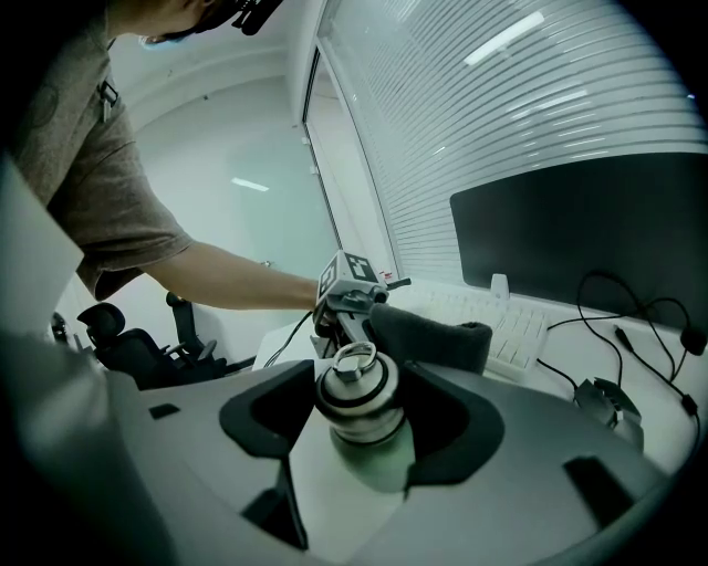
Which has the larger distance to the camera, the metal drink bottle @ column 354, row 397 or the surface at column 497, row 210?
the surface at column 497, row 210
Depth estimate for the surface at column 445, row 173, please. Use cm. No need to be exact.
38 centimetres
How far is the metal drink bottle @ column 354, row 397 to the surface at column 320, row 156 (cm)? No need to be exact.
216 centimetres
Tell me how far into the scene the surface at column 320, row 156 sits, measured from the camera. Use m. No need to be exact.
1.61 metres
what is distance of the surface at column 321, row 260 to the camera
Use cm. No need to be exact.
168 centimetres
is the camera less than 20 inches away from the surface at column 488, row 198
yes
